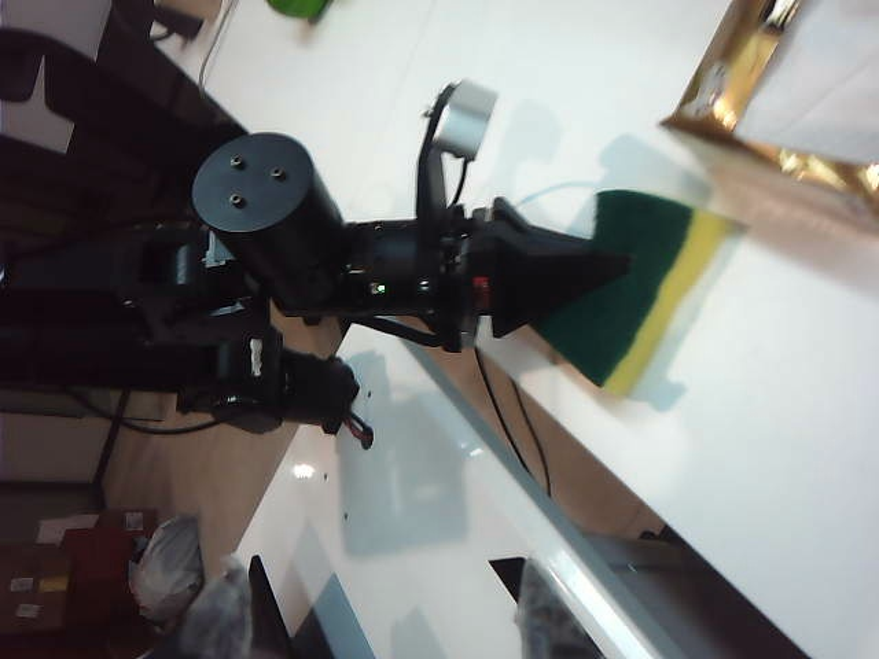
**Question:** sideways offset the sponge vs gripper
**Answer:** Approximately 3.7 inches to the right.

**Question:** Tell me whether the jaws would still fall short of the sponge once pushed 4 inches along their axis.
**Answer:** Yes

